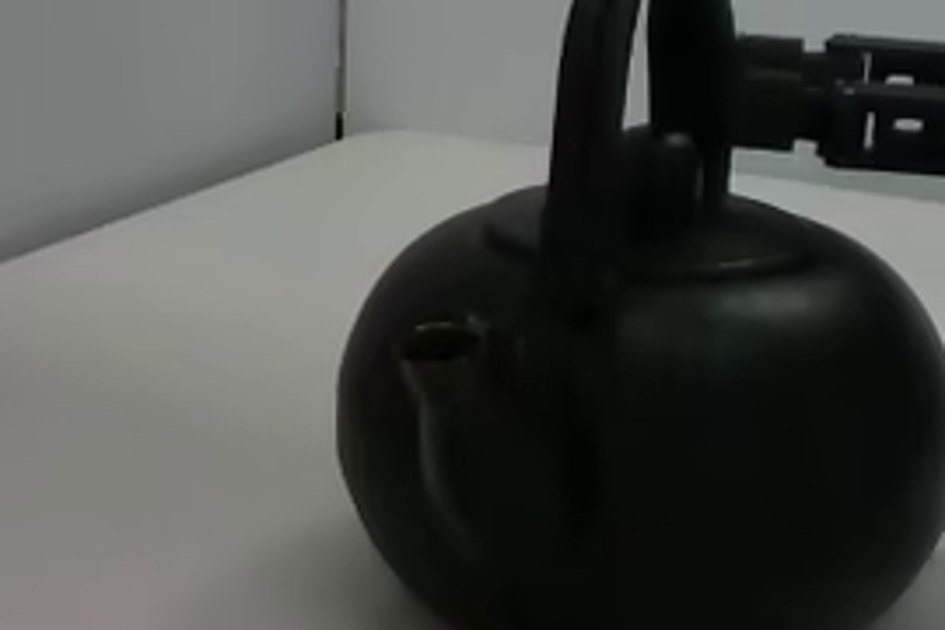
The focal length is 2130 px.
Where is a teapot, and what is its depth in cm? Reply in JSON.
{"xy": [652, 411], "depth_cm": 41.1}
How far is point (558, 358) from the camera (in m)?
0.414
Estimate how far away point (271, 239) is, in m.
0.791
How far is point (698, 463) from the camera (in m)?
0.411
